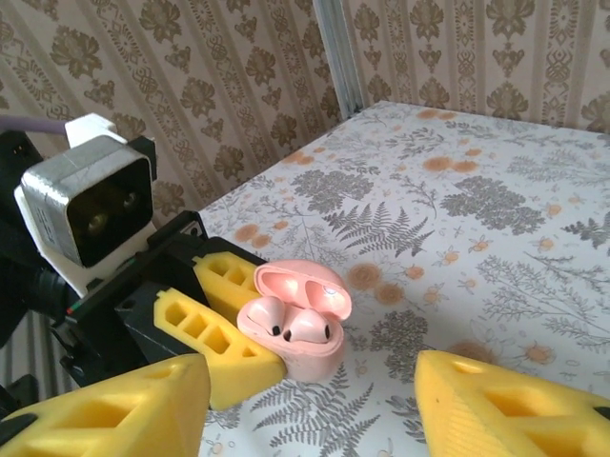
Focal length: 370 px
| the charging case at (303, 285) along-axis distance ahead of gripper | 7 centimetres. |
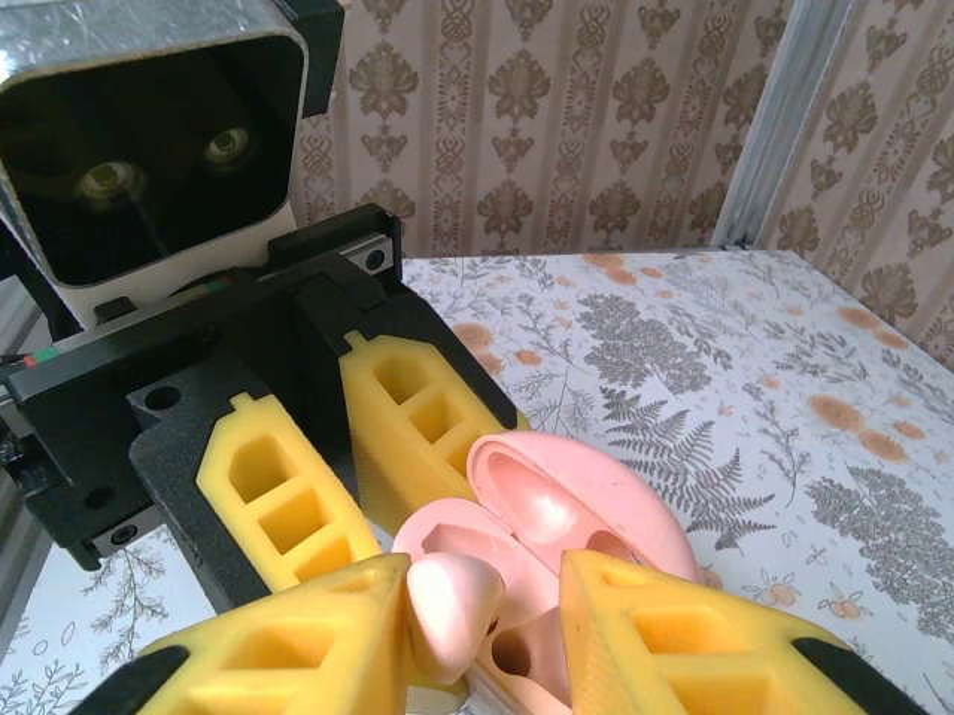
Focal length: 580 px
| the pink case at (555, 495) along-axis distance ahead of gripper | 1 centimetre. |
